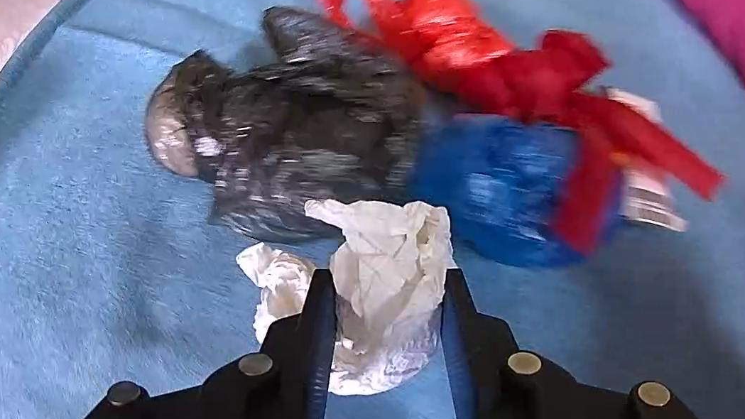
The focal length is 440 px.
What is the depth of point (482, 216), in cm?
15.6
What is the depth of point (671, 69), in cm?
35.1
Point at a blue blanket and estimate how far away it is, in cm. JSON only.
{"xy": [62, 268], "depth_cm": 15.1}
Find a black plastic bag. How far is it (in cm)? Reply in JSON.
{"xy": [322, 123], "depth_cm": 15.9}
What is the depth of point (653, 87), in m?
0.319
